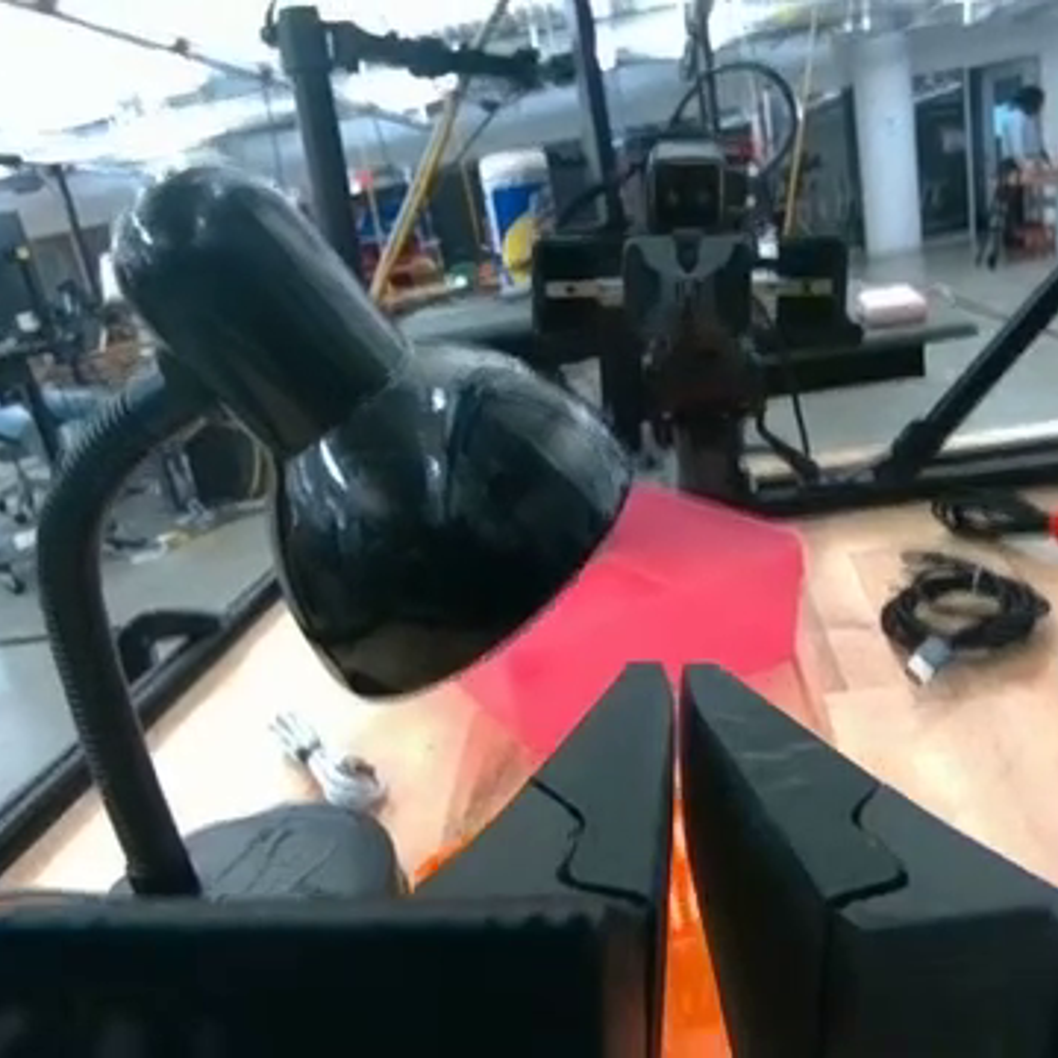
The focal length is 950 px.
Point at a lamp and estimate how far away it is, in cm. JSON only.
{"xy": [451, 483], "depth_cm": 28.5}
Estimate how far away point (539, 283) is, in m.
0.583
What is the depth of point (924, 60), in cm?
411.8
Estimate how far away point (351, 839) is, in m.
0.384
